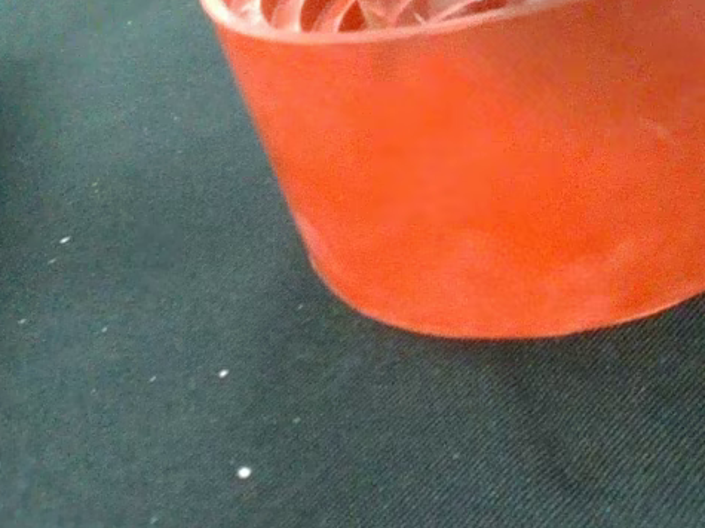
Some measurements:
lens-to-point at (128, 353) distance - 16 centimeters
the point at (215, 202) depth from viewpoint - 19 centimeters
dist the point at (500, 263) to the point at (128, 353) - 7 centimeters
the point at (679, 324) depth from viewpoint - 13 centimeters
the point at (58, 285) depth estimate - 18 centimeters
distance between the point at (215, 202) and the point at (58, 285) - 4 centimeters
